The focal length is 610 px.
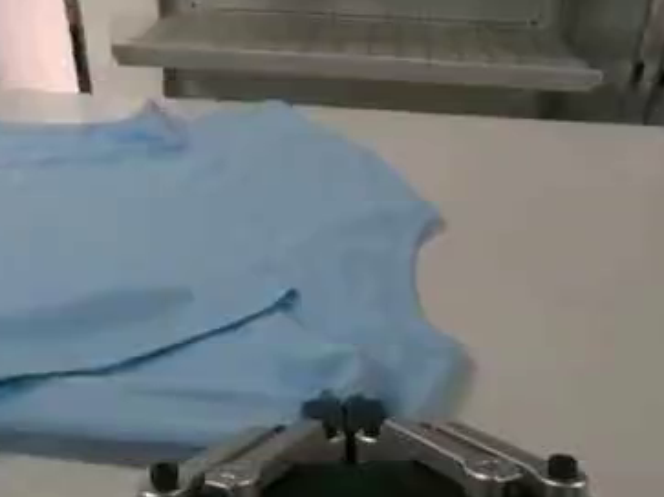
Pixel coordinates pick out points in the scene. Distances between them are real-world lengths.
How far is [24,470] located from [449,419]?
6.53 inches

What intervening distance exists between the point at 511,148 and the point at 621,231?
157 mm

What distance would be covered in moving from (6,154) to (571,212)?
0.443 m

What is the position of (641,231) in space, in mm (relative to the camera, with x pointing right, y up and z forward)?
(207, 11, 405)

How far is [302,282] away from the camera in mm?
337

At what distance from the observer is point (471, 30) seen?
4.442ft

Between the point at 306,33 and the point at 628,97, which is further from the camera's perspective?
the point at 306,33

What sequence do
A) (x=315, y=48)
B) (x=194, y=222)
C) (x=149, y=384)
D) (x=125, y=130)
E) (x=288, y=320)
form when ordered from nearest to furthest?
(x=149, y=384) → (x=288, y=320) → (x=194, y=222) → (x=125, y=130) → (x=315, y=48)

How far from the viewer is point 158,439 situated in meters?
0.233

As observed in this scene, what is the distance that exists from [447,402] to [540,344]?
0.067 m

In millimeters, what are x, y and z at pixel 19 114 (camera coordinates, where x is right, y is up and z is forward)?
(-302, 129, 587)

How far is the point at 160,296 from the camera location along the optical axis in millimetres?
317

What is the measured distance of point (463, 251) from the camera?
1.228 feet

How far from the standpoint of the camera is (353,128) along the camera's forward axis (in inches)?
22.40

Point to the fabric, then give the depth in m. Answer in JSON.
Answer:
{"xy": [68, 245], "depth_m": 0.367}

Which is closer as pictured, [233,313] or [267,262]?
[233,313]

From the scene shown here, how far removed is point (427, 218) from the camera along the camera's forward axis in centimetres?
41.1

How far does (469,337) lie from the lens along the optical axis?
29.9cm
